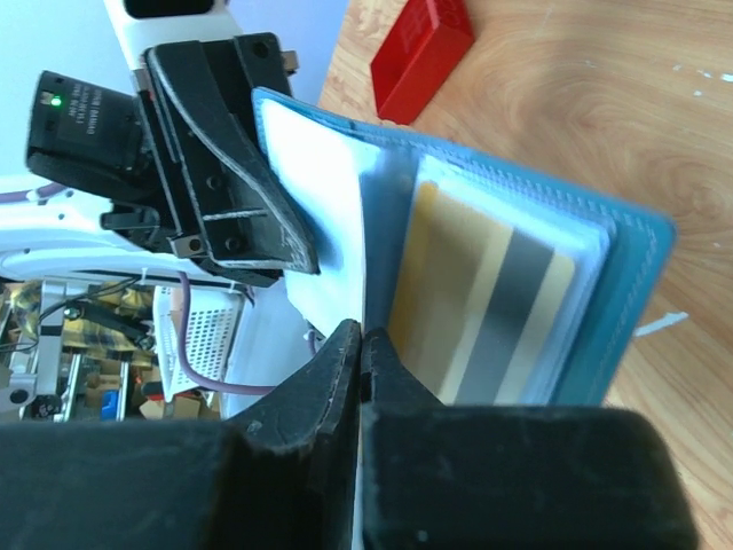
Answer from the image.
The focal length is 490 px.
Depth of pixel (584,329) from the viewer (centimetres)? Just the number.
11

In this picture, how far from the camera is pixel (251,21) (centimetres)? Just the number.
64

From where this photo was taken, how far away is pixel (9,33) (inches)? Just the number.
23

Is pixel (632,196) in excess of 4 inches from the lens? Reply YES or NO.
YES

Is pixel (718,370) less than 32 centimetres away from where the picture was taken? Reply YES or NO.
YES

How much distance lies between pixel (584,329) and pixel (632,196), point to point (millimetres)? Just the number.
143

